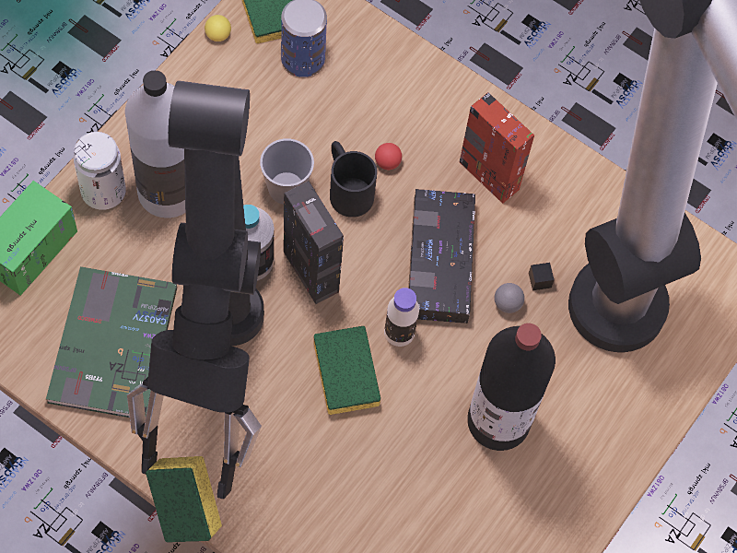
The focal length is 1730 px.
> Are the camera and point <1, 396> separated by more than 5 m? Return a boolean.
false
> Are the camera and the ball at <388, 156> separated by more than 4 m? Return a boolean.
false
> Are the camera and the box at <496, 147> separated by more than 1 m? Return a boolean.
true
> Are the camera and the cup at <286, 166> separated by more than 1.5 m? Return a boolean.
true
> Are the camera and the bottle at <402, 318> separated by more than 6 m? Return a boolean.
false
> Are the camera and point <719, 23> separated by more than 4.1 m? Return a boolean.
false
